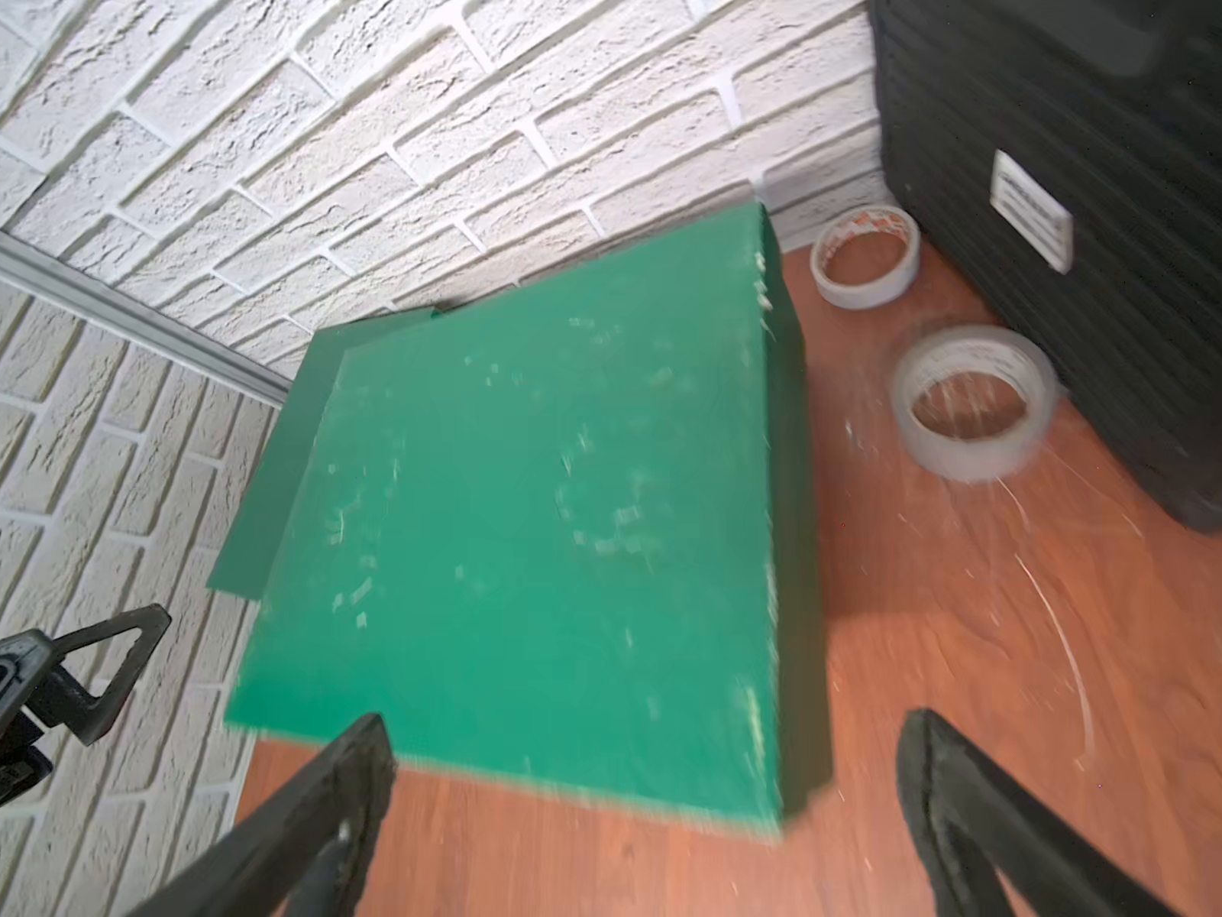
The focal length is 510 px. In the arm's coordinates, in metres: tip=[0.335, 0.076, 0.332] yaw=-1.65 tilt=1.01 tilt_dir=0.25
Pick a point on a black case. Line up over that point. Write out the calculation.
Black case: at (1211, 125)
Going straight down, the gripper lands at: (782, 740)
Error right in the image ≈ 0.167 m
Error up in the image ≈ 0.176 m
Image right, in the arm's axes = (cos(yaw), sin(yaw)) = (cos(-1.65), sin(-1.65)) = (-0.079, -0.997)
Image up, in the arm's axes = (-sin(yaw), cos(yaw)) = (0.997, -0.079)
Move = error right × image right + error up × image up = 0.167 × (-0.079, -0.997) + 0.176 × (0.997, -0.079) = (0.162, -0.180) m
Goal = tip + move = (0.335, 0.076) + (0.162, -0.180) = (0.497, -0.104) m
Length of the move = √(0.162² + (-0.180)²) = 0.242 m
Lined up before moving (within 0.02 m)? 0.242 ≥ 0.02, so no
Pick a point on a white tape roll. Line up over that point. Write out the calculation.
White tape roll: at (977, 348)
Going straight down, the gripper lands at: (782, 740)
Error right in the image ≈ 0.122 m
Error up in the image ≈ 0.238 m
Image right, in the arm's axes = (cos(yaw), sin(yaw)) = (cos(-1.65), sin(-1.65)) = (-0.079, -0.997)
Image up, in the arm's axes = (-sin(yaw), cos(yaw)) = (0.997, -0.079)
Move = error right × image right + error up × image up = 0.122 × (-0.079, -0.997) + 0.238 × (0.997, -0.079) = (0.228, -0.140) m
Goal = tip + move = (0.335, 0.076) + (0.228, -0.140) = (0.563, -0.064) m
Length of the move = √(0.228² + (-0.140)²) = 0.268 m
Lined up before moving (within 0.02 m)? 0.268 ≥ 0.02, so no
